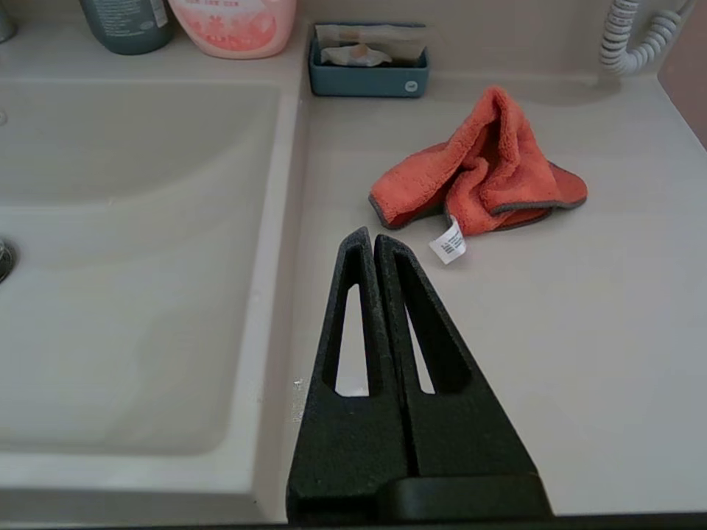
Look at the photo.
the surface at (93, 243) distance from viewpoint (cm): 42
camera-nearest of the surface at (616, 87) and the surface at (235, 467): surface at (235, 467)
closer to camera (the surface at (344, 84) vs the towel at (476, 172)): towel at (476, 172)
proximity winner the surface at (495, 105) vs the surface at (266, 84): surface at (495, 105)
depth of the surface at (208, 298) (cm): 36
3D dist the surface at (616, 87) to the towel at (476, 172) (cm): 21
